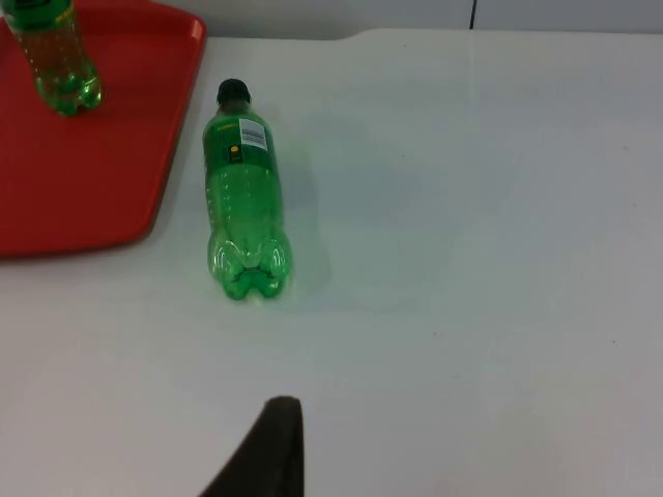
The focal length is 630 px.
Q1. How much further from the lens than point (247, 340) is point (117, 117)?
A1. around 168 millimeters

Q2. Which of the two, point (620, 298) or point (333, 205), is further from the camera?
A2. point (333, 205)

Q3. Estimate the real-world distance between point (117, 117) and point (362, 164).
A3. around 250 millimeters

